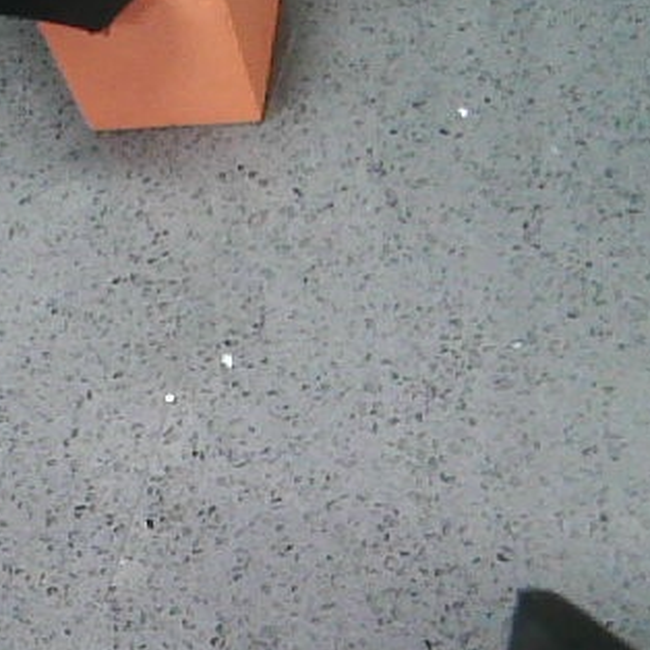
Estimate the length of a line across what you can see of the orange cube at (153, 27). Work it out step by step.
Real size ≈ 8.1 cm
Edges: (40, 27), (274, 27)
Size in pixels = 274 - 40 = 234 px
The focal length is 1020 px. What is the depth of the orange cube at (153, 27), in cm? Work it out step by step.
Distance = focal length × real size / size in pixels = 1020 × 8.1 / 234 = 35.3 cm
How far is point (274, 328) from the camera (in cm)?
31.0
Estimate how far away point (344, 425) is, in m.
0.291
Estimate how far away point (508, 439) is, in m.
0.278
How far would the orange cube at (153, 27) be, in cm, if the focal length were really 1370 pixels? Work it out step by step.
Distance = focal length × real size / size in pixels = 1370 × 8.1 / 234 = 47.4 cm
